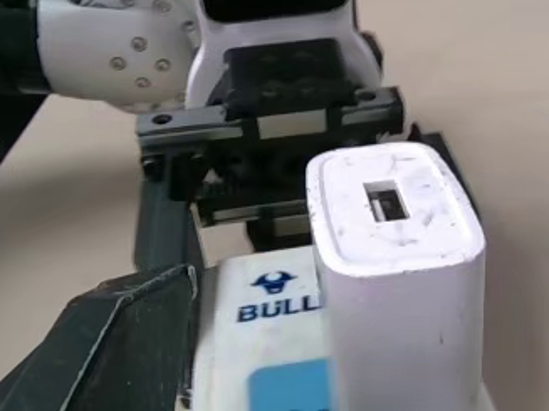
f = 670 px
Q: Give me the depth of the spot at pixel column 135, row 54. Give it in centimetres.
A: about 26.6 cm
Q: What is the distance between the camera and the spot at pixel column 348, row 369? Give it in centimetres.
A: about 9.8 cm
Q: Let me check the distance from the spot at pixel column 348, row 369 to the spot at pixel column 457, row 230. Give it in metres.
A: about 0.026 m
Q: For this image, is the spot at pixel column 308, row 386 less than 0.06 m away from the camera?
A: nope
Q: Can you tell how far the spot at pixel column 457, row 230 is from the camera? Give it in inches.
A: about 3.7 in
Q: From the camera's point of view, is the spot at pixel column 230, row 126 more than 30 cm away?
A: nope
